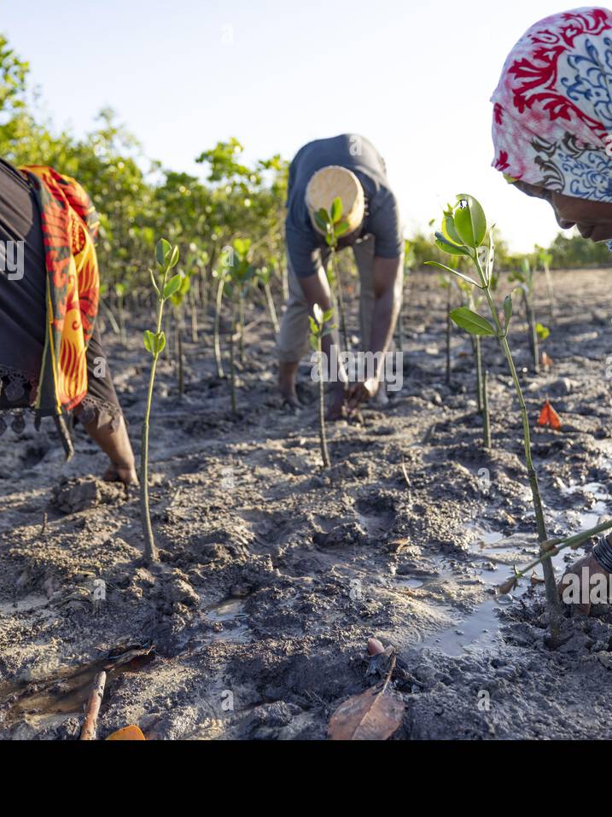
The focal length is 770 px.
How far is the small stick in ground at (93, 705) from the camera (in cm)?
162.7
